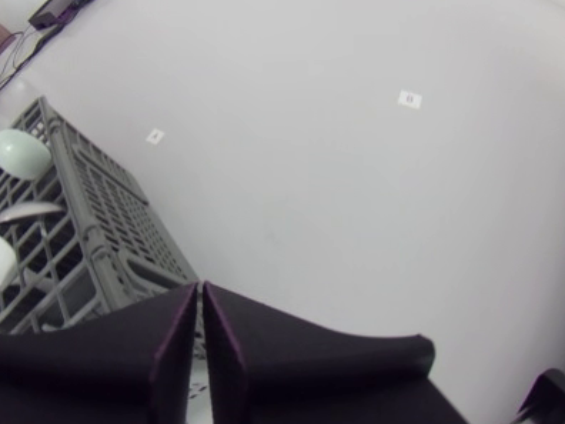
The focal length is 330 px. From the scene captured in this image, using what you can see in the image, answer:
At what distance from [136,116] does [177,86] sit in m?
0.057

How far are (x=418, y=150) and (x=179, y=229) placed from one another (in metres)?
0.189

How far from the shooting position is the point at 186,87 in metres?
0.312

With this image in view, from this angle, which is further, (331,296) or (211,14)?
(211,14)

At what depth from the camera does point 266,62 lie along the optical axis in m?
0.295

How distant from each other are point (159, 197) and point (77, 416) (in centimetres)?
24.7

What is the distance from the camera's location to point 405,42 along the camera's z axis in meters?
0.260

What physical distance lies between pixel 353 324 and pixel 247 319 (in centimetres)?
13.4

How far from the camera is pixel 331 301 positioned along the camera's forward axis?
19.2 cm

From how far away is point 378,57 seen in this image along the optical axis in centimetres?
25.9

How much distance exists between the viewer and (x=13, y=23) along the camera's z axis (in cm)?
110.4

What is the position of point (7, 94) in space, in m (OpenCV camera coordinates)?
(-0.654, -0.297, 0.545)

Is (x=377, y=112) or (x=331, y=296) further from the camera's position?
(x=377, y=112)

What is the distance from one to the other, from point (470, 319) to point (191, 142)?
257 mm

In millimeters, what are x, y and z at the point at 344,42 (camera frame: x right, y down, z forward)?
(67, -159, 278)

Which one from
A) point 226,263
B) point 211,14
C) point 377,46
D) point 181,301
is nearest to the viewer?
point 181,301

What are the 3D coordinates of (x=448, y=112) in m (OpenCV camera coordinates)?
(0.133, -0.074, 0.221)

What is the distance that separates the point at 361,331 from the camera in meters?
0.180

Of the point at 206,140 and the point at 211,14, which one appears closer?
the point at 206,140

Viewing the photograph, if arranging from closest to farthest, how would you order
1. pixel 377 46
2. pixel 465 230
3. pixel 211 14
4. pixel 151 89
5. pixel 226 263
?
1. pixel 465 230
2. pixel 226 263
3. pixel 377 46
4. pixel 151 89
5. pixel 211 14

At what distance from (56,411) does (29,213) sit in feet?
0.437

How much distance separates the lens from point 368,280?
0.192 m

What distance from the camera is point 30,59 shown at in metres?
0.590
